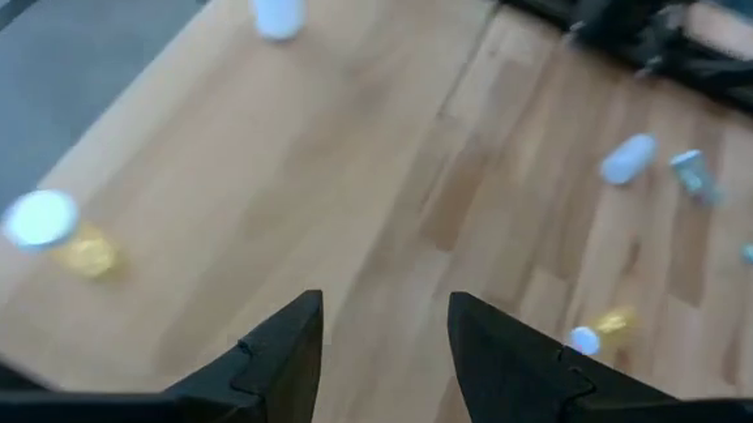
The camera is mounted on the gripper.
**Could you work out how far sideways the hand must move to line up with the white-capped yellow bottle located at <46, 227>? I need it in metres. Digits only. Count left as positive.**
0.144

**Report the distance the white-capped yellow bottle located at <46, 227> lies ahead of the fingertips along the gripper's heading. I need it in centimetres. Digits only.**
7.5

